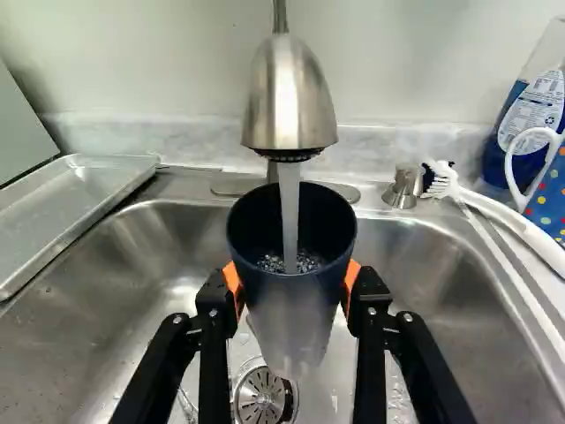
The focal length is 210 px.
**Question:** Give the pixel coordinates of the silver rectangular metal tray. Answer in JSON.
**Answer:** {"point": [75, 195]}

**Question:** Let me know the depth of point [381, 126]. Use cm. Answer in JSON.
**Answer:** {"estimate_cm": 36.0}

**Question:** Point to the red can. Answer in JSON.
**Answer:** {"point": null}

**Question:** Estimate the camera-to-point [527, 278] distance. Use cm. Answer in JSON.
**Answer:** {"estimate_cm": 23.6}

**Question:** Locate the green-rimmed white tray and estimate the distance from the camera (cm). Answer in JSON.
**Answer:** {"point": null, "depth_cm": null}

